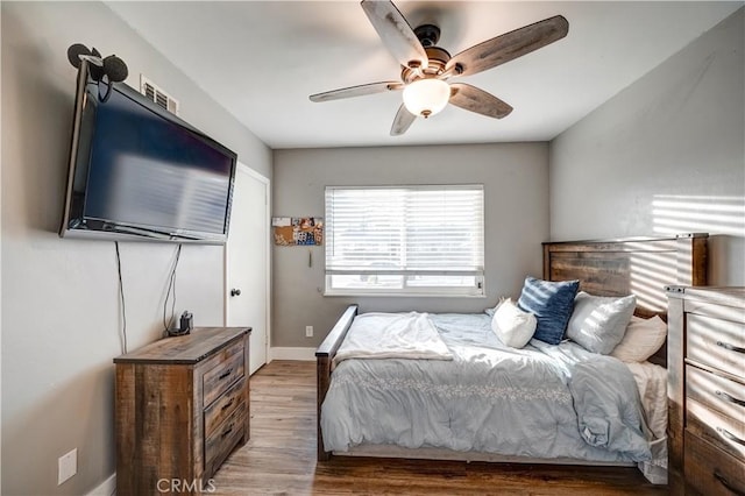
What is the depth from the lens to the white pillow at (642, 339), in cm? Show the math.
Edge pixels: (611, 355), (665, 323)
Actual size parallel to the image plane ≈ 39.4 cm
Apparent size = sqrt((665 - 611)^2 + (355 - 323)^2) = 63 px
Focal length ≈ 330 px
Depth = focal length * actual size / apparent size = 330 * 39.4 / 63 = 206.4 cm
